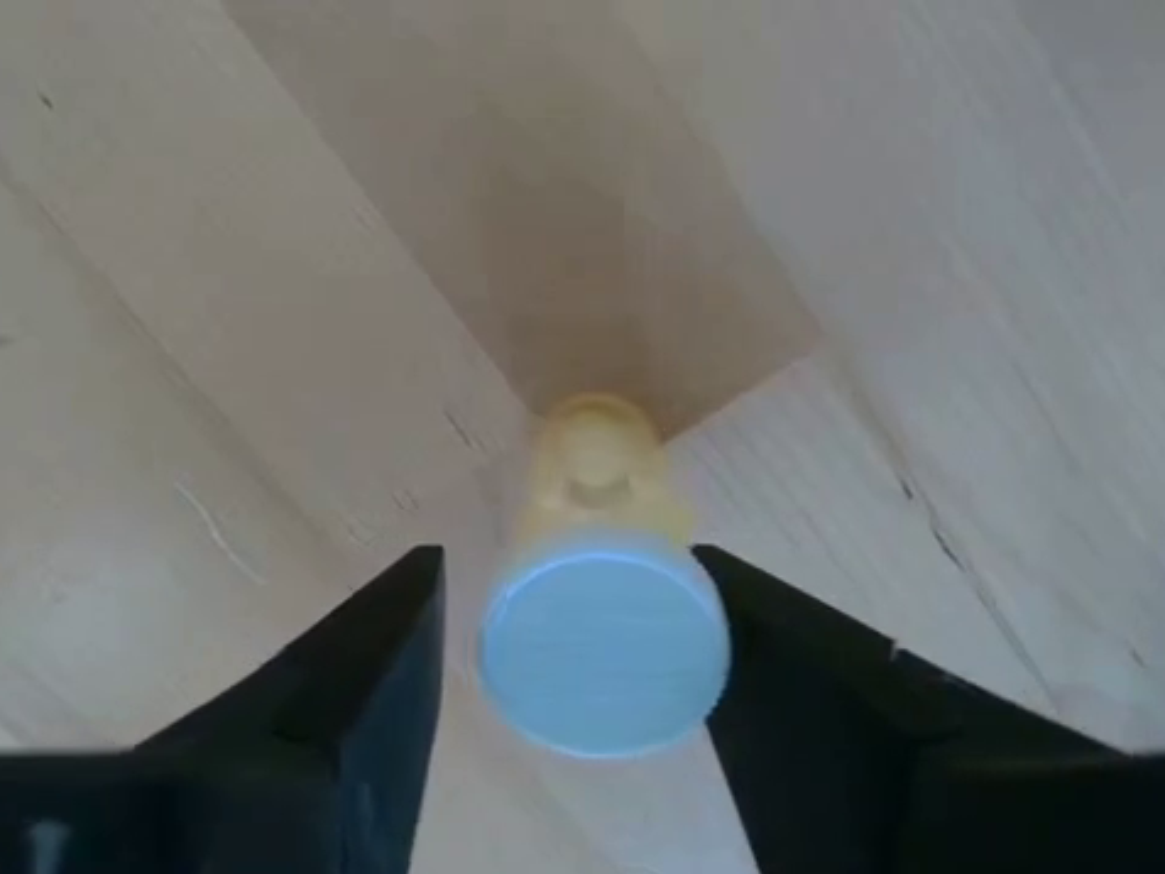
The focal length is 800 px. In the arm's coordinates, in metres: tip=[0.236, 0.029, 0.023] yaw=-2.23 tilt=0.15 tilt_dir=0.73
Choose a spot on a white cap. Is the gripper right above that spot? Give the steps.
White cap: at (608, 627)
Where the gripper would land: (576, 572)
Offset right in the image ≈ 0.005 m
Offset up in the image ≈ 0.010 m (measured in the arm's xy plane; from this camera angle, the point appears below the landing spot)
Image right, in the arm's axes = (cos(yaw), sin(yaw)) = (cos(-2.23), sin(-2.23)) = (-0.612, -0.790)
Image up, in the arm's axes = (-sin(yaw), cos(yaw)) = (0.790, -0.612)
Move = offset right × image right + offset up × image up = 0.005 × (-0.612, -0.790) + 0.010 × (0.790, -0.612) = (0.005, -0.010) m
Goal = tip + move = (0.236, 0.029) + (0.005, -0.010) = (0.241, 0.019) m
Length of the move = √(0.005² + (-0.010)²) = 0.011 m
Lined up (within 0.02 m)? 0.011 < 0.02, so yes
